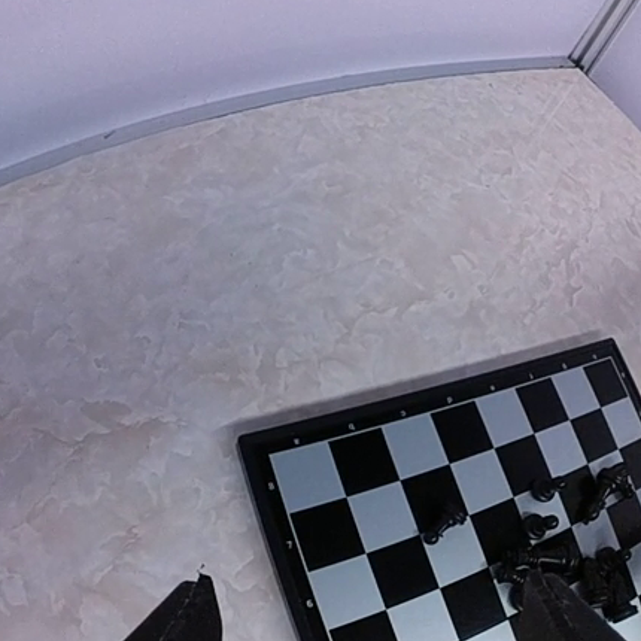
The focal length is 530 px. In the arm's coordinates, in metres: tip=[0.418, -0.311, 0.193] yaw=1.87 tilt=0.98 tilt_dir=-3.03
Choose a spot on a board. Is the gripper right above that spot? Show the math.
Board: at (401, 619)
Where the gripper would land: (277, 607)
Offset right in the picture: about 0.062 m
Offset up in the picture: about -0.007 m
Picture right, in the arm's axes = (cos(yaw), sin(yaw)) = (cos(1.87), sin(1.87)) = (-0.295, 0.956)
Picture up, in the arm's axes = (-sin(yaw), cos(yaw)) = (-0.956, -0.295)
Move = offset right * picture right + offset up * picture up = 0.062 * (-0.295, 0.956) + (-0.007) * (-0.956, -0.295) = (-0.012, 0.061) m
New position = tip + move = (0.418, -0.311) + (-0.012, 0.061) = (0.406, -0.250) m
Distance to move = sqrt((-0.012)^2 + 0.061^2) = 0.062 m
Lined up (within 0.02 m)? 0.062 >= 0.02, so no
